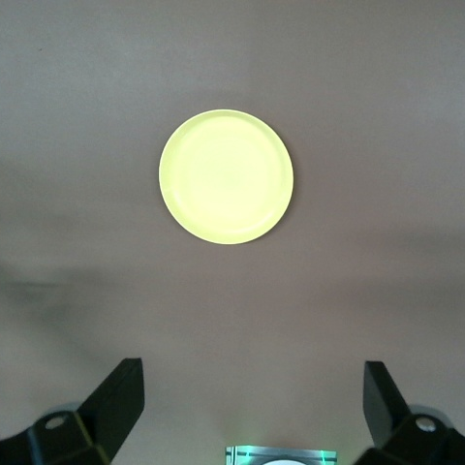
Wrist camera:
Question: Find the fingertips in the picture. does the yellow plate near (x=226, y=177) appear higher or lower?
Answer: Higher

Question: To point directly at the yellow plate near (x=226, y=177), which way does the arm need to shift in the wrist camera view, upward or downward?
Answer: Up

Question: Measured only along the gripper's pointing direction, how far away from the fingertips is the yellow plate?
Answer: 381 mm

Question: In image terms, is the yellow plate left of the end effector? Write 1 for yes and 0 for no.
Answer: 1

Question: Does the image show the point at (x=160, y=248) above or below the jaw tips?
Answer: Above

